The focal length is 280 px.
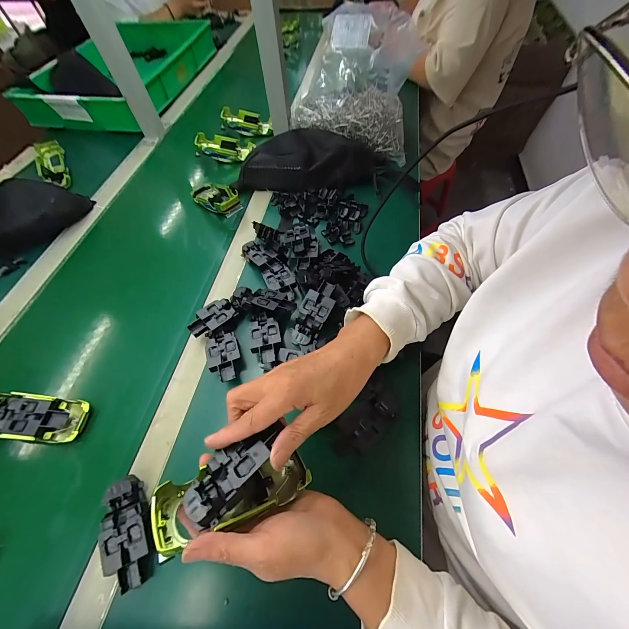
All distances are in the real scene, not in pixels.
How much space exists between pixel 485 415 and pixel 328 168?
51.0 cm

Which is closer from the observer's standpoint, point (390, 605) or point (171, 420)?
point (390, 605)

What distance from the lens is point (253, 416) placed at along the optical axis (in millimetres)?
240

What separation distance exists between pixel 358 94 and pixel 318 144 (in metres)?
0.157

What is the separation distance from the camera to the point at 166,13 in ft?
4.028

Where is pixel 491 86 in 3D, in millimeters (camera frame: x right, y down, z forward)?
(553, -711, 885)

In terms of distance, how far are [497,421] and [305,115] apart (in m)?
0.696

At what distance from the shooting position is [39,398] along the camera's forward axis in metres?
0.373

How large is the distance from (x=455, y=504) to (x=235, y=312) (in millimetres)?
352

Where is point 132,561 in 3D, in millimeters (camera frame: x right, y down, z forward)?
(-183, 249, 286)

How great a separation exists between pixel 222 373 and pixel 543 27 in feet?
7.171

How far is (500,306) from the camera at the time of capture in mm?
245

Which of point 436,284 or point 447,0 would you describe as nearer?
point 436,284

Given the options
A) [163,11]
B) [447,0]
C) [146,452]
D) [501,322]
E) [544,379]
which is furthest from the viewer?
[163,11]

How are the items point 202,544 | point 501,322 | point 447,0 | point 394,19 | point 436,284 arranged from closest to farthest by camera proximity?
1. point 202,544
2. point 501,322
3. point 436,284
4. point 394,19
5. point 447,0

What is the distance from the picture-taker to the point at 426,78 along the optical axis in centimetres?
74.1

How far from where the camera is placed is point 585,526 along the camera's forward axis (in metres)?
0.154

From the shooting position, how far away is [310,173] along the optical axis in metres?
0.554

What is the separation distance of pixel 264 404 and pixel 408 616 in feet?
0.626

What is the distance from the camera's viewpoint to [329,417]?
251 mm

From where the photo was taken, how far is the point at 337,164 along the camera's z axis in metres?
0.567

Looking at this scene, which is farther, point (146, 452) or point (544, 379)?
point (146, 452)

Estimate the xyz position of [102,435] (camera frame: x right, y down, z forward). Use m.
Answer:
(-0.291, 0.166, 0.390)
